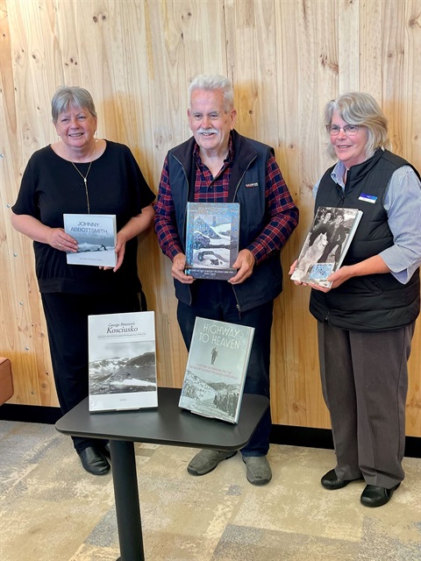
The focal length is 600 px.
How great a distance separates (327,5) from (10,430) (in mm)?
2619

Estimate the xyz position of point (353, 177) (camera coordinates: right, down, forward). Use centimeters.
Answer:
(52, -37, 215)

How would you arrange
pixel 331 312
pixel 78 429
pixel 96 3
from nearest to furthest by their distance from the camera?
pixel 78 429, pixel 331 312, pixel 96 3

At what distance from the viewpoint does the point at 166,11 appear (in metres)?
2.65

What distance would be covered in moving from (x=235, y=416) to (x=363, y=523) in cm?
100

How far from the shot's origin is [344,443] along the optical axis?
2.48 metres

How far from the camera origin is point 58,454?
9.66 feet

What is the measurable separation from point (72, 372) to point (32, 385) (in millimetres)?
662

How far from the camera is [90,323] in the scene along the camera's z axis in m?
1.82

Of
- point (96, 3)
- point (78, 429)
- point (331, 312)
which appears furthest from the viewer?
point (96, 3)

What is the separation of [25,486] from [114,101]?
5.95ft

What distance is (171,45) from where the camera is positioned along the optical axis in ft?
8.76

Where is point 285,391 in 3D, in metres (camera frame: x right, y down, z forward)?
(0.36, 0.54, 2.90)

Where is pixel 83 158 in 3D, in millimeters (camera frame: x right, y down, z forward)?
(-549, -530, 2584)

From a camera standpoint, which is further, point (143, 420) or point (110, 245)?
point (110, 245)

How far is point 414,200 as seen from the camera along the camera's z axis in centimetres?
207

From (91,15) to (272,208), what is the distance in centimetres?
125

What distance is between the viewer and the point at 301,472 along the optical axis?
266 centimetres

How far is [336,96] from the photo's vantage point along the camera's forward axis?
2.52 metres

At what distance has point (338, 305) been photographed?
227cm

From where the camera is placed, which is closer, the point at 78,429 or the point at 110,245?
the point at 78,429

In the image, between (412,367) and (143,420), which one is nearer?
(143,420)

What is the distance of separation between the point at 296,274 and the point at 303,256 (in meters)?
0.08
